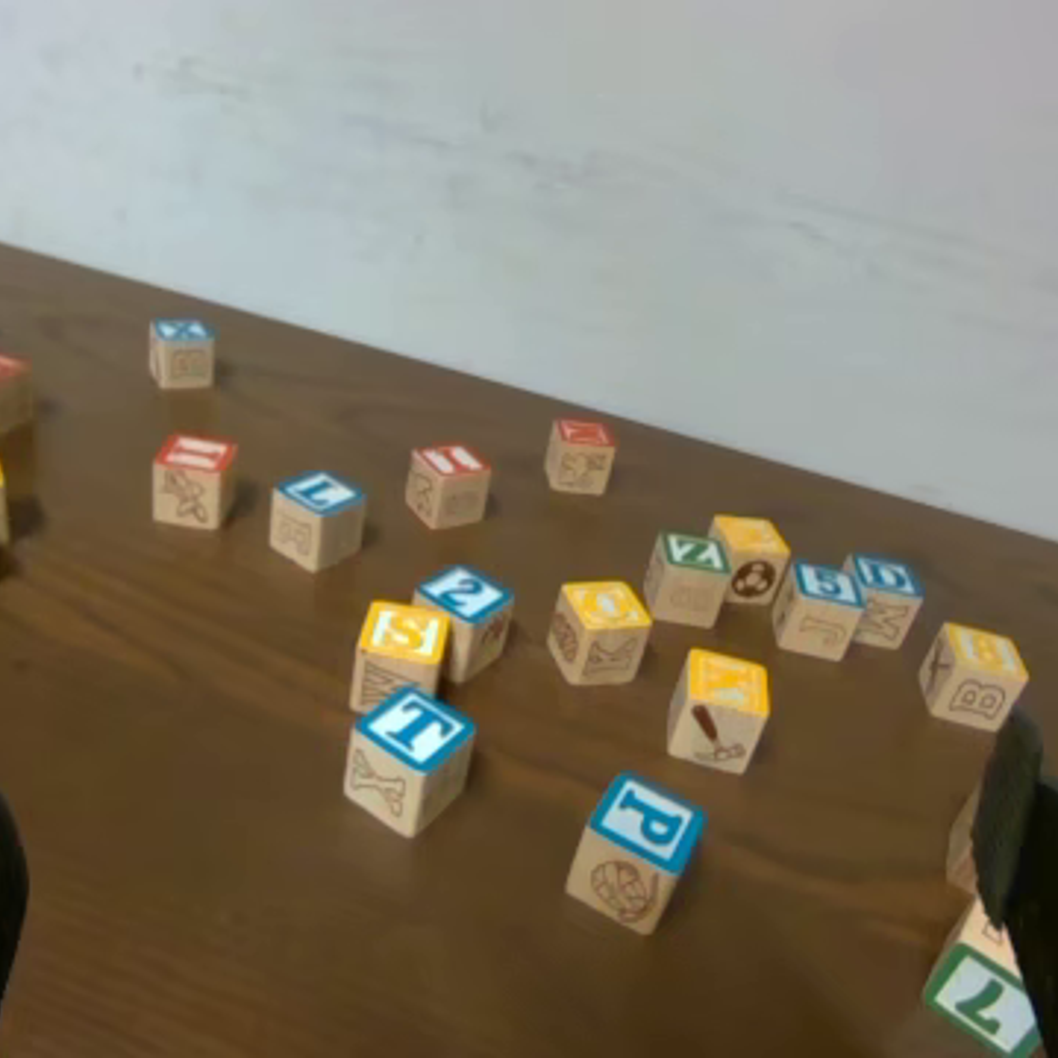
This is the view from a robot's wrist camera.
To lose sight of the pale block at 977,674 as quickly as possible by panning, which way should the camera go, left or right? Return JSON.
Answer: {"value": "left"}
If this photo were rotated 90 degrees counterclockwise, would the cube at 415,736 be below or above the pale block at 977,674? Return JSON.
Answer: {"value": "below"}
